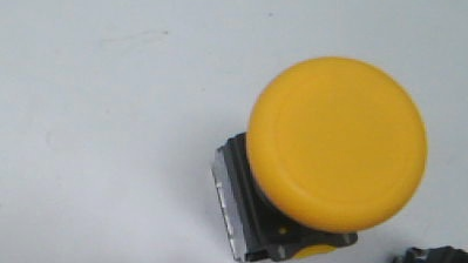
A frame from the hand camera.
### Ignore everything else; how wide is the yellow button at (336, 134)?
3.8 cm

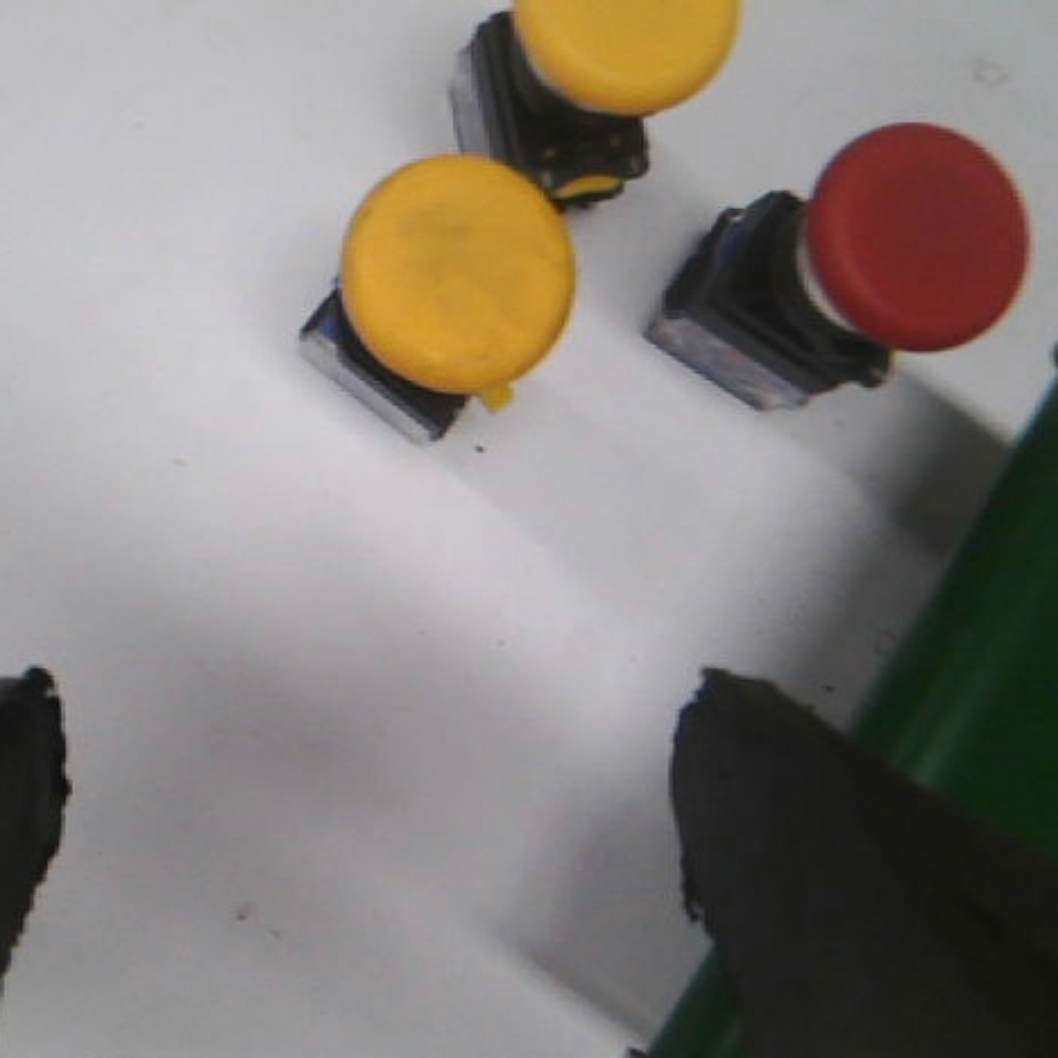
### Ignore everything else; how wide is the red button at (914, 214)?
3.7 cm

